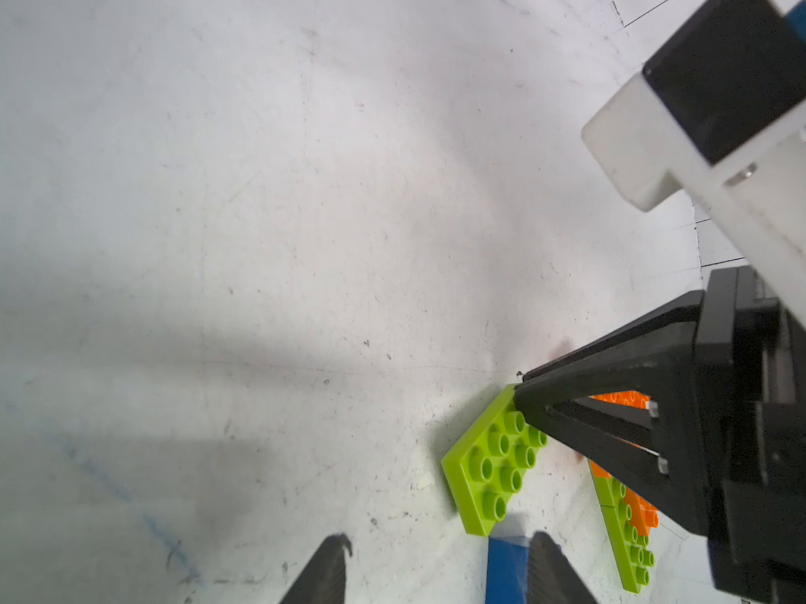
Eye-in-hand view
<question>The lime-green brick seen at x=490, y=456 within 10 cm of the fingers' ends? (yes/no)</question>
<answer>Yes</answer>
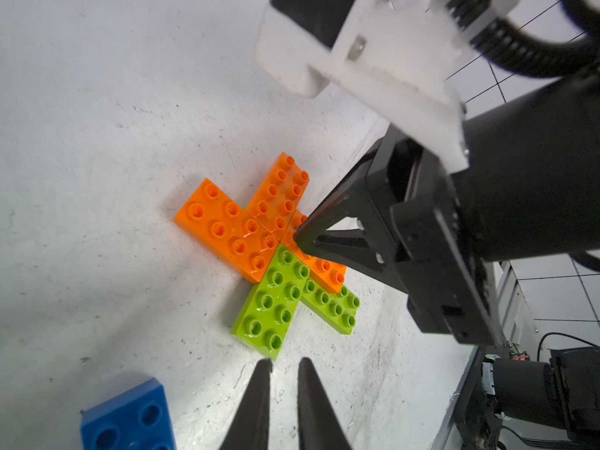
<question>The blue brick seen at x=131, y=422 within 10 cm of the fingers' ends? (yes/no)</question>
<answer>Yes</answer>
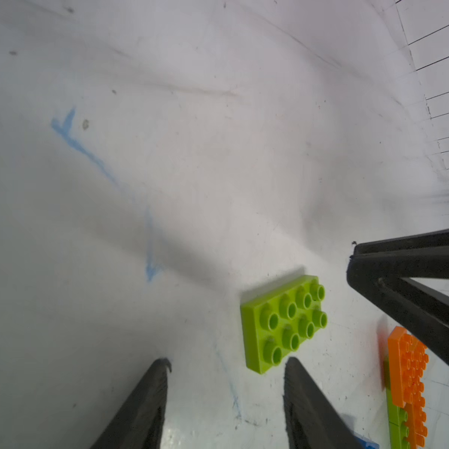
<question>The lime-green brick seen at x=282, y=317 within 9.3 cm of the fingers' ends? (yes/no)</question>
<answer>Yes</answer>
